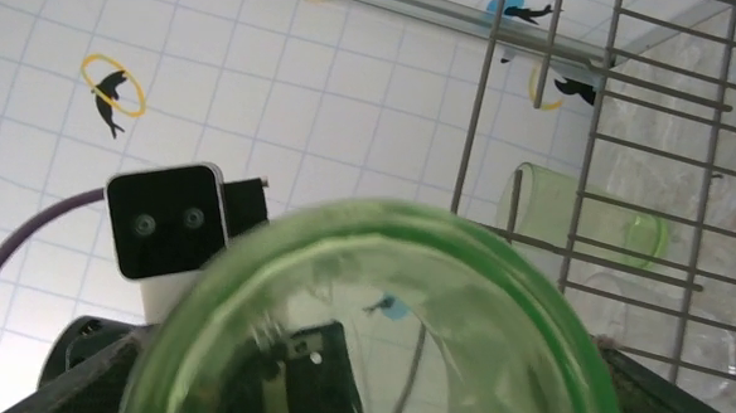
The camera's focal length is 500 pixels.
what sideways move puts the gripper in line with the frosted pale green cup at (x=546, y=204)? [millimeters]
176 right

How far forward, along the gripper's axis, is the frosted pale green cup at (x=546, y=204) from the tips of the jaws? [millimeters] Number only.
324

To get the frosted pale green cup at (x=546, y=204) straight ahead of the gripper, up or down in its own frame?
down

